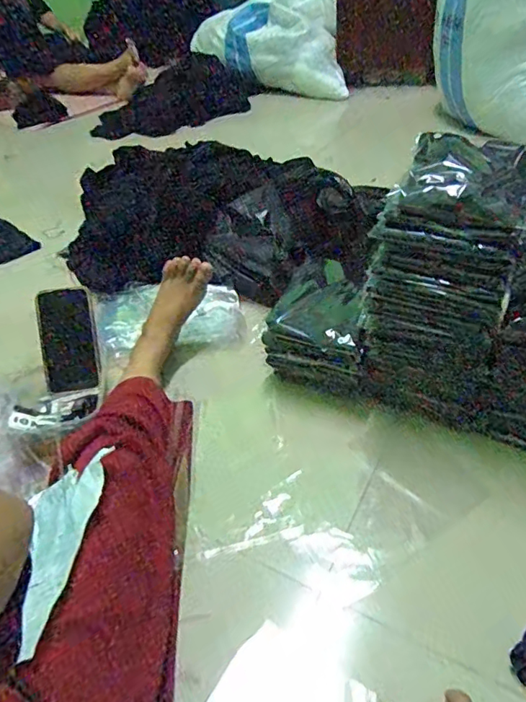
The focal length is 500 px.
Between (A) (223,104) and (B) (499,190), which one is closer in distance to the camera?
(B) (499,190)

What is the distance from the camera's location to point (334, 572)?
63.0cm

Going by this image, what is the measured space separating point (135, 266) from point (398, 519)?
74.2 centimetres

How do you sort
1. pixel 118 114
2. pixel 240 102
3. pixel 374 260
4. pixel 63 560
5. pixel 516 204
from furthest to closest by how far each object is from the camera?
pixel 240 102, pixel 118 114, pixel 374 260, pixel 63 560, pixel 516 204

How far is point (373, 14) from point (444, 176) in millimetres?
1902

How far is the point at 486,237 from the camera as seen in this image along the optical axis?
52.2cm

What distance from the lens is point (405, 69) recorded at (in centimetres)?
200.6

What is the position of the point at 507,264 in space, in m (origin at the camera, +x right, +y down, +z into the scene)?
(0.284, -0.100, 0.533)

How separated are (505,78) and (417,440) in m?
1.278

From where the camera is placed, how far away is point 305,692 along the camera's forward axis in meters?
0.560

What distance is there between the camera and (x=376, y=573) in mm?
619

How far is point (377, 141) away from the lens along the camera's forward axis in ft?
7.040

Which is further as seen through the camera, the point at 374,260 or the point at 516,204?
the point at 374,260

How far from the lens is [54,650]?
1.634 feet

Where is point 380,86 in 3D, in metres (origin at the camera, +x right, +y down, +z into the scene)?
(0.530, -1.207, 2.065)

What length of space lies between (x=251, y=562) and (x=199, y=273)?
443 millimetres

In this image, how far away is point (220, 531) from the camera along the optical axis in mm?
698

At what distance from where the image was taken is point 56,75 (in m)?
2.097

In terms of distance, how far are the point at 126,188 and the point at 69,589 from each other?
2.899 feet

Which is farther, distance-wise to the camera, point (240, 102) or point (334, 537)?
point (240, 102)

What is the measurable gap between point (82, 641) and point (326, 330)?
45.1cm

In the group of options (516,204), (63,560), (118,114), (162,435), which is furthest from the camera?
(118,114)

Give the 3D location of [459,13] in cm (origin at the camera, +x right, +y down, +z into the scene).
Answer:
(66.0, -114.5, 146.1)
